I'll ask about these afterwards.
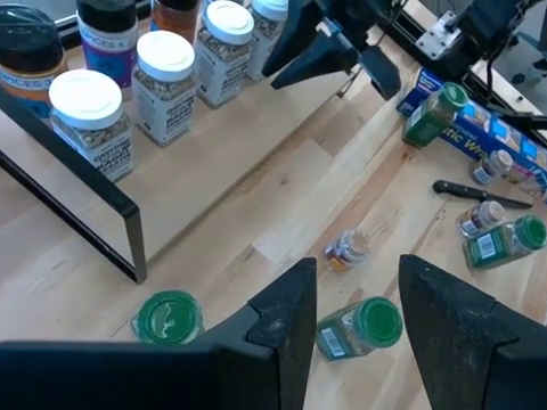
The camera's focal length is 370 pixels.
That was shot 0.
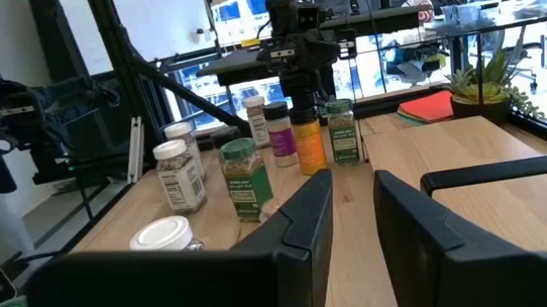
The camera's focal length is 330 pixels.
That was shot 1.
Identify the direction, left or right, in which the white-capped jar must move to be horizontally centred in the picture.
right
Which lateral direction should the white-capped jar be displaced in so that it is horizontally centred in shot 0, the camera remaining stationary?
right
